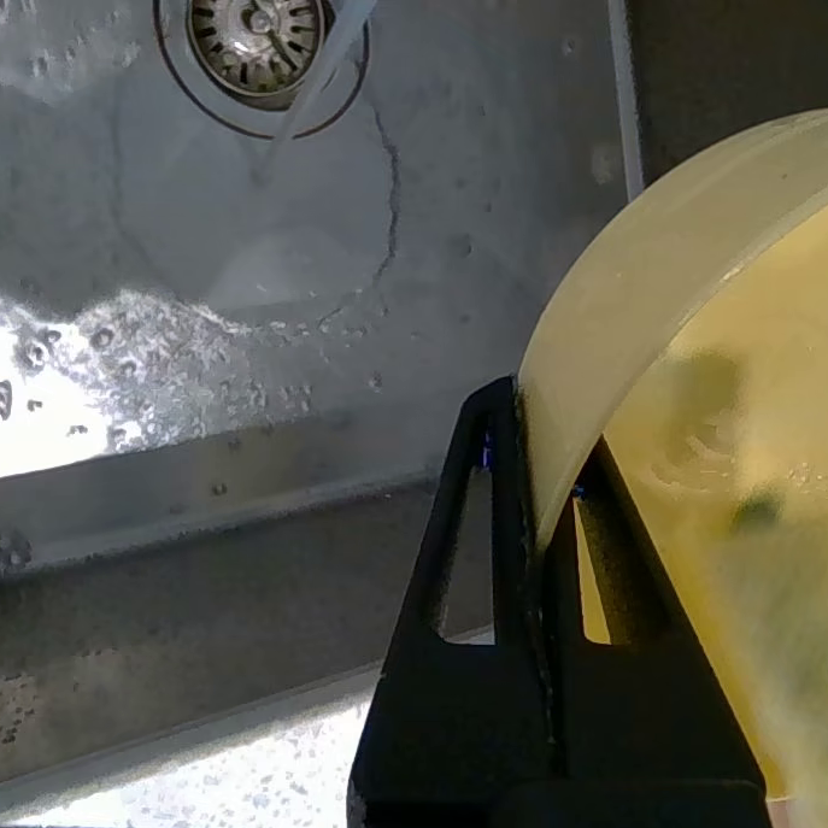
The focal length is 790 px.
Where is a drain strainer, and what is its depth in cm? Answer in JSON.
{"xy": [254, 37], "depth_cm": 42.8}
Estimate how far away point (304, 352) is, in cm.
46.0
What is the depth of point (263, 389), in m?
0.453
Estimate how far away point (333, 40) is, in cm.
44.3
